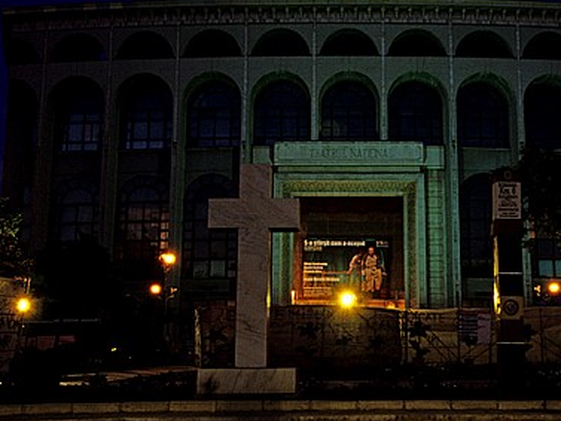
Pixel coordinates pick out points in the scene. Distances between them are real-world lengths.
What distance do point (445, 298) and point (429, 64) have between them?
11096 mm

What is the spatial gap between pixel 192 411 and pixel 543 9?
3219 cm

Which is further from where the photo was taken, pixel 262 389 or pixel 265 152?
pixel 265 152

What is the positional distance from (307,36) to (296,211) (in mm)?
27063

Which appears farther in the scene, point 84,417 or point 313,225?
point 313,225

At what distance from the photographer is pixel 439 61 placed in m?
34.2

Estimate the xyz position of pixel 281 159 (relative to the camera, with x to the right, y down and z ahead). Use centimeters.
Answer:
(8, -225, 3234)

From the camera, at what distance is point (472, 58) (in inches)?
1342

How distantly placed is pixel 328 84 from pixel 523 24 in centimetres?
991

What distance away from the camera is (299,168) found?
32.4 meters

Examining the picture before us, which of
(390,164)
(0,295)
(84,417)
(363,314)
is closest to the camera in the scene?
(84,417)

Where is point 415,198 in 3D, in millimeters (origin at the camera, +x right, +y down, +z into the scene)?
(6048, -535, 32042)

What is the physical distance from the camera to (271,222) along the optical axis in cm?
925

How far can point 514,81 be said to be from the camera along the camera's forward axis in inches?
1338

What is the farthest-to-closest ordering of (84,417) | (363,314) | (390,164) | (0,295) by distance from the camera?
(390,164) → (363,314) → (0,295) → (84,417)

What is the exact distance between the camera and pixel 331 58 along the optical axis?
34.5m

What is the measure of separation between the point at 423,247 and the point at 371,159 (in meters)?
4.54

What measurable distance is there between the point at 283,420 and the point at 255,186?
10.1ft

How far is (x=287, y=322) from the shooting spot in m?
16.6

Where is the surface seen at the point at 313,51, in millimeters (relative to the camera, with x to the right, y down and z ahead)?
(1579, -7605, 34695)

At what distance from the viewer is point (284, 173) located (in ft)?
107

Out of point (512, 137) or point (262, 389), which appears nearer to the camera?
point (262, 389)

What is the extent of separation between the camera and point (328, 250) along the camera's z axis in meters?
33.8
